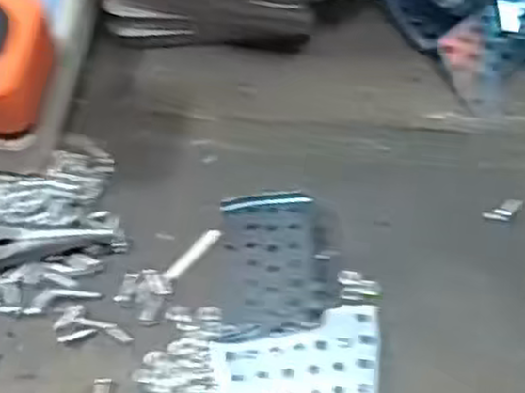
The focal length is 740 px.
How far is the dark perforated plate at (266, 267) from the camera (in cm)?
34.1
